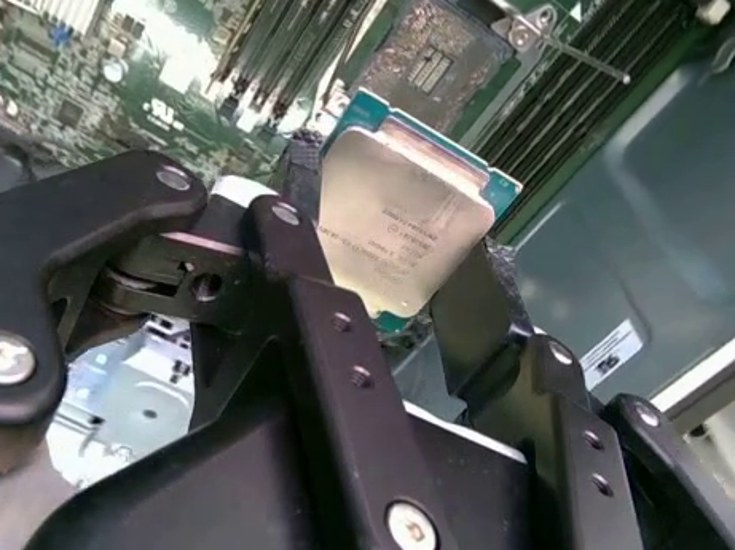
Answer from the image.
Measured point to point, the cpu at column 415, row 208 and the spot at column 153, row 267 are seven centimetres apart.
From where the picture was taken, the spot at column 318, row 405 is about seven centimetres away.
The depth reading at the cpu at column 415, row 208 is fifteen centimetres.
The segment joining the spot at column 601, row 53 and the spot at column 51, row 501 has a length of twenty-nine centimetres.
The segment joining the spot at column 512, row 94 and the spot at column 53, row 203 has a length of twenty-five centimetres.
